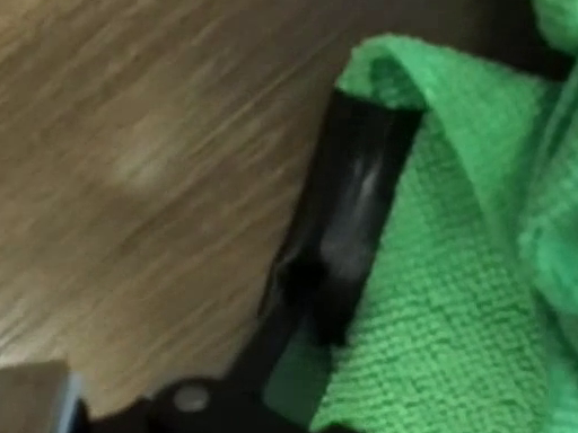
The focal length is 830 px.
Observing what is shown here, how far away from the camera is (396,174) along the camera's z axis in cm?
14.0

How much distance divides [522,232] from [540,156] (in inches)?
0.51

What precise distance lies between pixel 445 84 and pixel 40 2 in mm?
64

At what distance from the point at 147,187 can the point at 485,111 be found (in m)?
0.059

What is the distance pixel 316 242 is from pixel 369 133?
0.069 ft

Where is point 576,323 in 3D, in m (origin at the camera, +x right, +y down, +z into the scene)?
(0.045, 0.017, 0.127)

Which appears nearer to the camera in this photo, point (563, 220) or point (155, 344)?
point (563, 220)

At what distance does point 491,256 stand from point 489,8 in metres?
0.042

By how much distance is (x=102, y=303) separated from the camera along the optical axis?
155 mm

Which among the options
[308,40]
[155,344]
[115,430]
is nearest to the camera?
[115,430]

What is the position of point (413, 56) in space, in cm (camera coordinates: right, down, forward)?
(2.0, -2.5, 12.8)

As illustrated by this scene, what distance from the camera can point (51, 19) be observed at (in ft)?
0.447

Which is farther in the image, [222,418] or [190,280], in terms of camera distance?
[190,280]

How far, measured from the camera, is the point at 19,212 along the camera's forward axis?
0.149 metres

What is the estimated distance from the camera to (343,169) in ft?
0.455

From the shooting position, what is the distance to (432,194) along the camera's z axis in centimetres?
14.0

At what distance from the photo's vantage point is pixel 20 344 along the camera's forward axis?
15.8cm

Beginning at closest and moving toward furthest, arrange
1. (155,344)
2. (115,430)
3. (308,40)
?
(115,430) → (308,40) → (155,344)

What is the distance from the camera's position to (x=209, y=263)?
152 millimetres

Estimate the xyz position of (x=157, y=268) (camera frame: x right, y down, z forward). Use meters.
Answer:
(-0.023, 0.009, 0.152)

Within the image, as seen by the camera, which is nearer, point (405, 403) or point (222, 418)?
point (222, 418)

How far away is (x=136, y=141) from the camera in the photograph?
0.144 m
